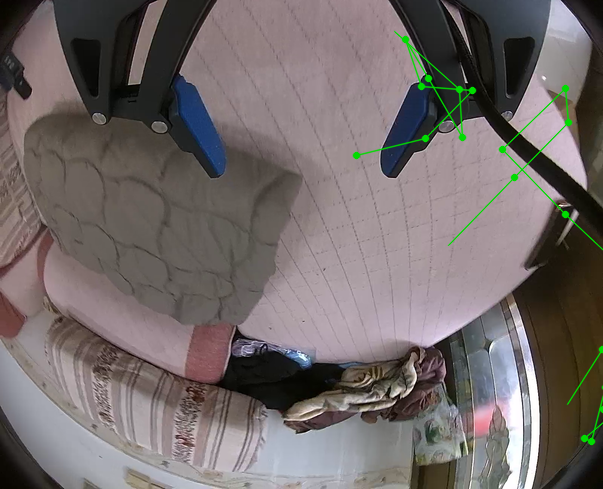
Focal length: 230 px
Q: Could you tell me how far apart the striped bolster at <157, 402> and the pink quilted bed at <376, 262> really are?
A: 0.658m
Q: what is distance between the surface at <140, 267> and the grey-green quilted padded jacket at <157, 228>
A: Somewhere around 0.099m.
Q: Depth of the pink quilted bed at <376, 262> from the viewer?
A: Maybe 0.341m.
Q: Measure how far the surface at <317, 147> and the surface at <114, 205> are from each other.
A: That's roughly 0.242m.
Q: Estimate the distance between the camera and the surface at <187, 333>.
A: The depth is 0.528m.
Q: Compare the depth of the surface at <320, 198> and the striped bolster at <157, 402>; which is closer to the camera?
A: Should be the surface at <320, 198>.
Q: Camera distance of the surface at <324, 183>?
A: Somewhere near 0.260m.
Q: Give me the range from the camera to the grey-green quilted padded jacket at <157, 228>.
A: Roughly 0.217m.
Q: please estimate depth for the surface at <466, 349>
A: Around 0.699m.
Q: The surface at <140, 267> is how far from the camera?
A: The depth is 0.265m.
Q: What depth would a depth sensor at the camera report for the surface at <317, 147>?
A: 0.230m or so.
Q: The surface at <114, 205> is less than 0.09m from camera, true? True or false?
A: False.
